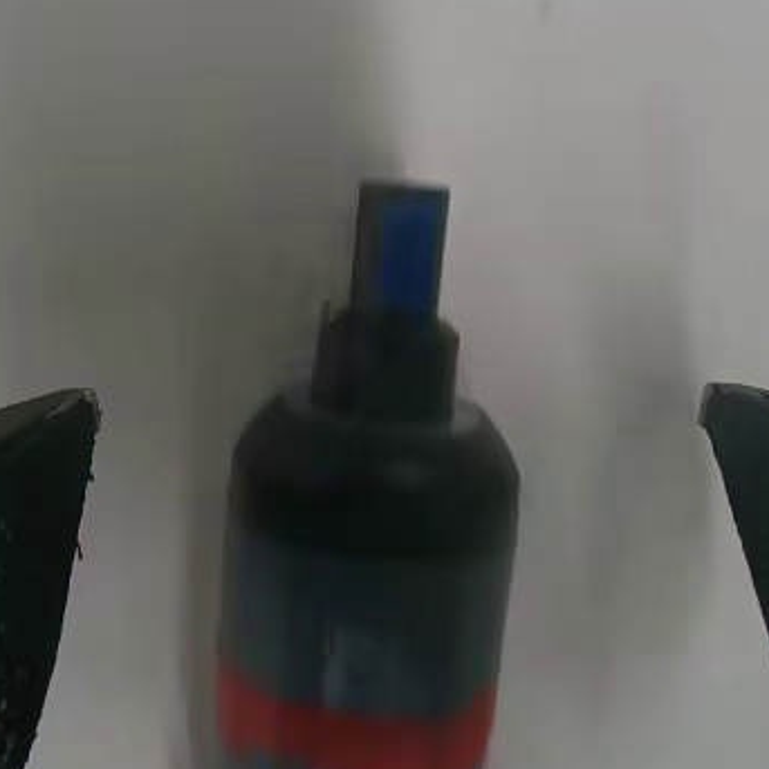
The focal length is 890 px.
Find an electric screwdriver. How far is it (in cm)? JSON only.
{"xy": [366, 671], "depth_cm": 8.9}
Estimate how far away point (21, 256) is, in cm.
10.7
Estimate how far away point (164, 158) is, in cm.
10.4
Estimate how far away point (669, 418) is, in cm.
10.9
